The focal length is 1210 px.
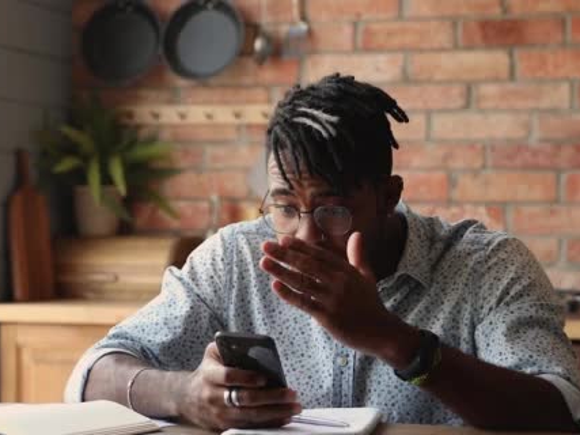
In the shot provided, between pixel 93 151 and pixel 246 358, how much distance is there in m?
2.00

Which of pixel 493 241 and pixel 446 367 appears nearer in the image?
pixel 446 367

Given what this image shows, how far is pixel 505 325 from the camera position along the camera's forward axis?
197 cm

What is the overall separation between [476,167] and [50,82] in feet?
4.31

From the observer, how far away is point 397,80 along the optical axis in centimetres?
357

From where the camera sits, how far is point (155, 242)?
350 cm

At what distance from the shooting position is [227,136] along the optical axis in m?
3.73

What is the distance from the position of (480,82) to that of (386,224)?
148 centimetres

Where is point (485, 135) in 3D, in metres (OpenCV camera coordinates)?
(0.56, -0.24, 3.51)

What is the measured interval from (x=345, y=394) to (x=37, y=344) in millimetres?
1465

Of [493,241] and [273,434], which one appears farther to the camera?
[493,241]

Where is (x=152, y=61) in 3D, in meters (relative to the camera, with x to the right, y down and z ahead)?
(-0.43, -0.48, 3.76)

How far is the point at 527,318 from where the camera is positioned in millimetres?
1969

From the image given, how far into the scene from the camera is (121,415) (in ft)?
5.97

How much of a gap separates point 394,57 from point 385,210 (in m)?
1.55

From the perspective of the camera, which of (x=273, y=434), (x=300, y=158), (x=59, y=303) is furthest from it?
(x=59, y=303)

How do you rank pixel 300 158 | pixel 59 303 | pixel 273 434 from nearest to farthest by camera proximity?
pixel 273 434 < pixel 300 158 < pixel 59 303

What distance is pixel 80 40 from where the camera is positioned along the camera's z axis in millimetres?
3826

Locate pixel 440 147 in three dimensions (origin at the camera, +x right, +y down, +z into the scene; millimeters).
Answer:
(439, -204, 3542)

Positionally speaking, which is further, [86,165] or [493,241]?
[86,165]

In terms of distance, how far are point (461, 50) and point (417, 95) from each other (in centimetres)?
18

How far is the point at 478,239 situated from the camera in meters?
2.16

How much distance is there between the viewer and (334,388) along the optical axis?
6.92ft
